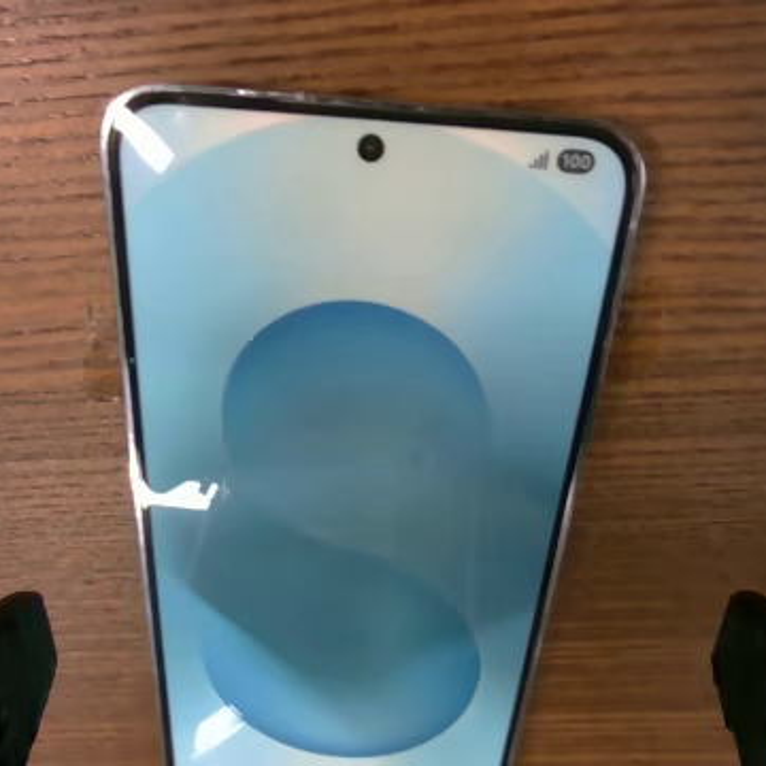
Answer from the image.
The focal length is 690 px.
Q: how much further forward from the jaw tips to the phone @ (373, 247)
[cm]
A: 2.9
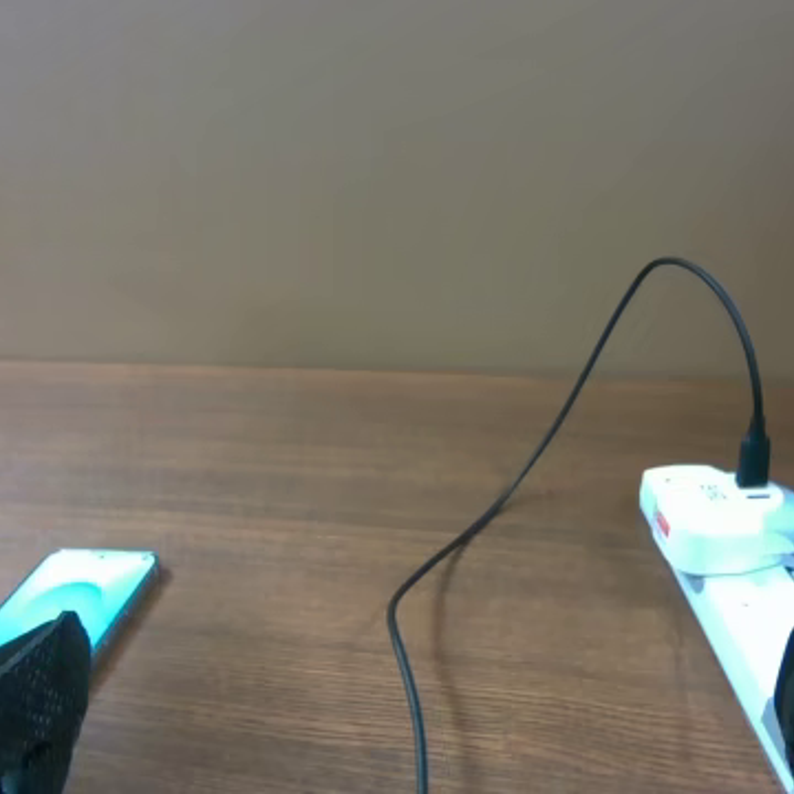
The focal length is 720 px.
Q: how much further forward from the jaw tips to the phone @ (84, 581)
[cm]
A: 23.5
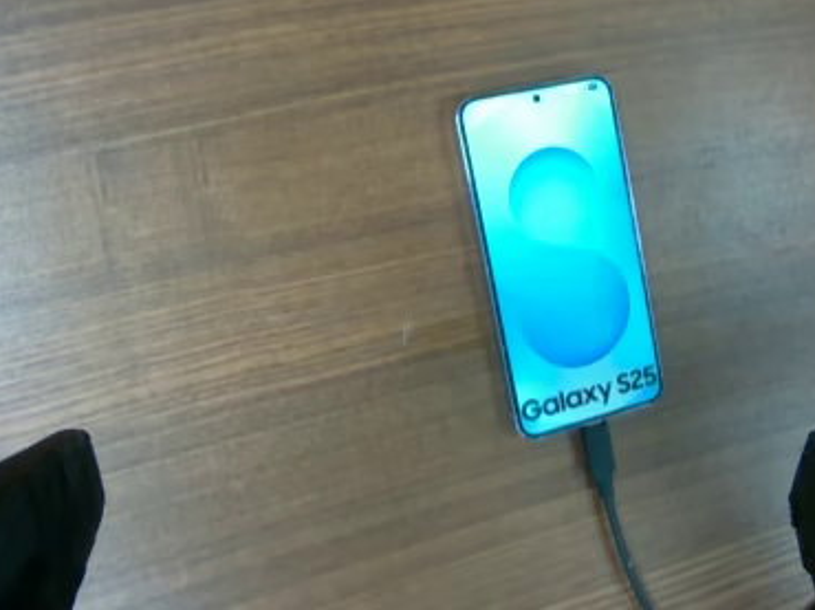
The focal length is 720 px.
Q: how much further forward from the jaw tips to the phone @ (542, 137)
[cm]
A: 21.3
